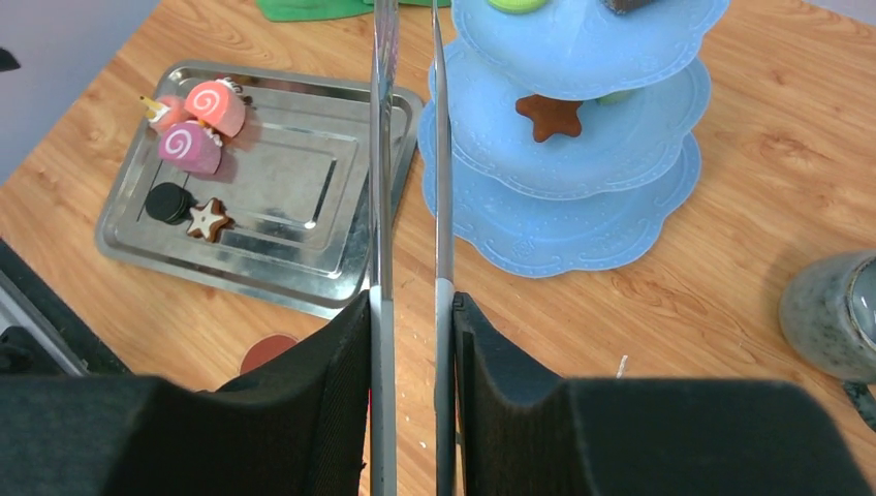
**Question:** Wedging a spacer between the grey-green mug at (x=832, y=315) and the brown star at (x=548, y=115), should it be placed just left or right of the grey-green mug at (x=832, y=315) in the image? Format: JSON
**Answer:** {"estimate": "left"}

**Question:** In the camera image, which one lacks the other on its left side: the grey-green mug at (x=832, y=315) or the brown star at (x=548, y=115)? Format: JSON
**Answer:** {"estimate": "the brown star"}

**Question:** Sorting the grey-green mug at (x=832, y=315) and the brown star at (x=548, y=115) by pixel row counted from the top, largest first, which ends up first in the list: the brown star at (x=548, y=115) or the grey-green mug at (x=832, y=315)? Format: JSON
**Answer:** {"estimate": "the grey-green mug"}

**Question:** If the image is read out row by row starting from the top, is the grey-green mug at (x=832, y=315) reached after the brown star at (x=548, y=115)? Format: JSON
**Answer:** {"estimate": "yes"}

